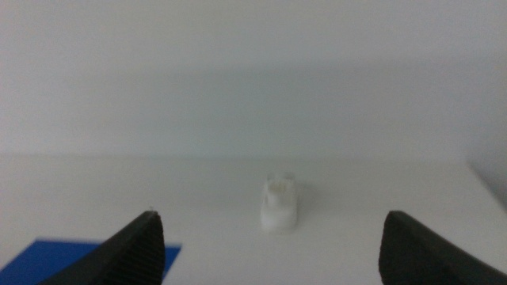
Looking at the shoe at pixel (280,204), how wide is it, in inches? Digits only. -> 1.9
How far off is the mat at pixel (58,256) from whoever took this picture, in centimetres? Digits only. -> 42.8
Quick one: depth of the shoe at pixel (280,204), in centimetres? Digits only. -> 47.9
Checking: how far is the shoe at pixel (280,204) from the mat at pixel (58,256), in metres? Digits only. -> 0.278
